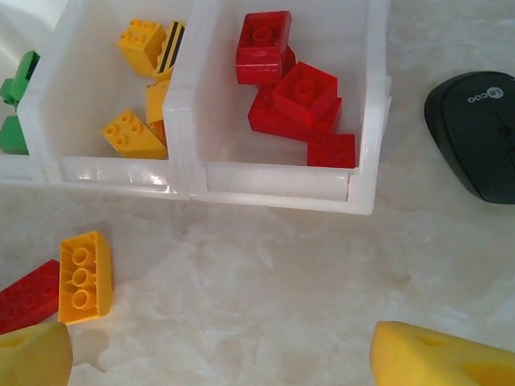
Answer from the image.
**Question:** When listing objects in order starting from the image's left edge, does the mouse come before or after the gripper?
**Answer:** after

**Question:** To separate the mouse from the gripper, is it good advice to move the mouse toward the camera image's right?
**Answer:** yes

